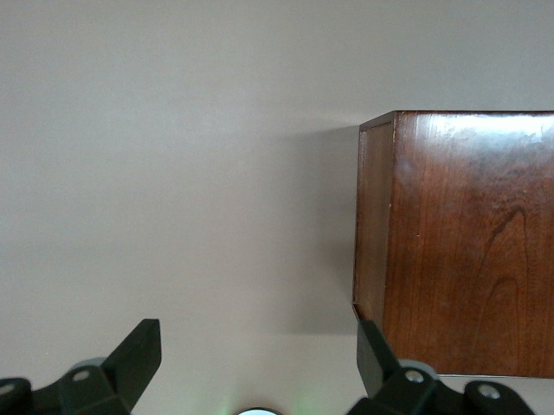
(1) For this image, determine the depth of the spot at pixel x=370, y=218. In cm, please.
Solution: About 51.5 cm.
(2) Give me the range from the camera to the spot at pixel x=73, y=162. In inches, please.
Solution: About 24.7 in.
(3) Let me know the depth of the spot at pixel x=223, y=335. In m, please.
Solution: About 0.675 m.
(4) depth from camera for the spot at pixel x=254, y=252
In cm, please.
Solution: About 64.5 cm.
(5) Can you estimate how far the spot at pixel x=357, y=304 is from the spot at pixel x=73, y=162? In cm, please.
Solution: About 59.4 cm.
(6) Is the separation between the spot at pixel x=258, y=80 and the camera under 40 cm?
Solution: Nope.
